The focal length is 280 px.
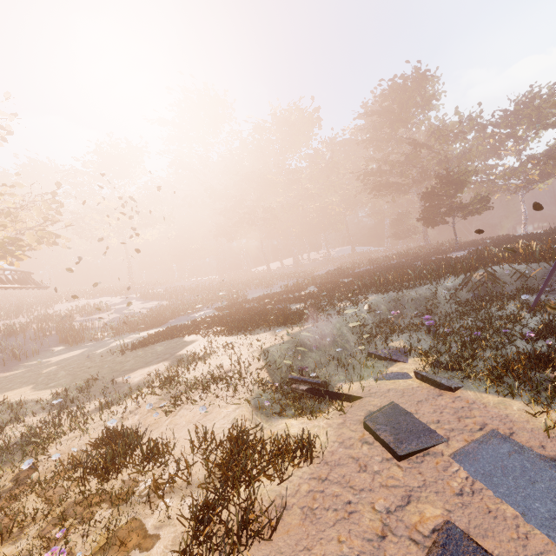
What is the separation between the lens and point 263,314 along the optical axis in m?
17.0

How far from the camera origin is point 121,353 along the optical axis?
16344mm

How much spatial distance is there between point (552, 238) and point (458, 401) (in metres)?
21.8

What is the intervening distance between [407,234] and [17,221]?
55.9m

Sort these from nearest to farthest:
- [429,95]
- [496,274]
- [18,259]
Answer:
1. [496,274]
2. [18,259]
3. [429,95]

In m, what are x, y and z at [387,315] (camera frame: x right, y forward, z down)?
(5.74, 14.53, 1.98)

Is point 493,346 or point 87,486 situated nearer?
point 87,486

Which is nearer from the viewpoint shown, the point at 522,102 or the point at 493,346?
the point at 493,346

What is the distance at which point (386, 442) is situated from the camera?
17.6 feet

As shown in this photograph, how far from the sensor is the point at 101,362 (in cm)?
1536

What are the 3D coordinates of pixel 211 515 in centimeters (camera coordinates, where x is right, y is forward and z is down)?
(-95, 399, 341)

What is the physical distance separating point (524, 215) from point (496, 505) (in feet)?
185

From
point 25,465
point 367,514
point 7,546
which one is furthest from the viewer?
point 25,465

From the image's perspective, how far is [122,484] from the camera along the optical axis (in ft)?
18.4

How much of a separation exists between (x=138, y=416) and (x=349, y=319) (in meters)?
8.80

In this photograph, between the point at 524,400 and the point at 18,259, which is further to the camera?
the point at 18,259

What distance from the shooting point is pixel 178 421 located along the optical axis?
7.86 m

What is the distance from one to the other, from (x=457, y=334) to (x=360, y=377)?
4738 mm

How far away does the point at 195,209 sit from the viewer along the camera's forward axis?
2323 inches

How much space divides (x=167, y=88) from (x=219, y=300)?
1706 inches

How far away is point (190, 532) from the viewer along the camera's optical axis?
4199 millimetres

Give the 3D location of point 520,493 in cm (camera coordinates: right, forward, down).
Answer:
(339, 389, 302)

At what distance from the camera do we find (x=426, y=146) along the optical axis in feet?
124
